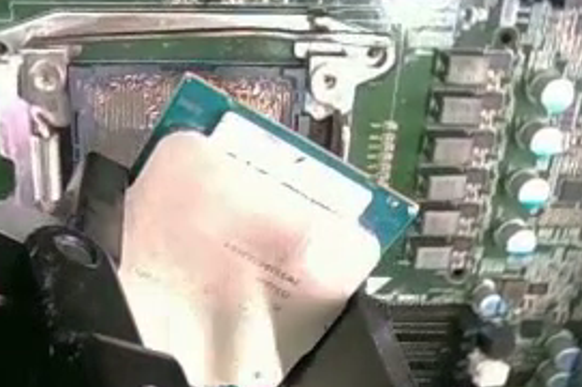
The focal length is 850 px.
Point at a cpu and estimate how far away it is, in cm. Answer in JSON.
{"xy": [260, 261], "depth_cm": 14.7}
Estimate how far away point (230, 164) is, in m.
0.14
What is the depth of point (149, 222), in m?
0.14
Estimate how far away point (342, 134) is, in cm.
21.7
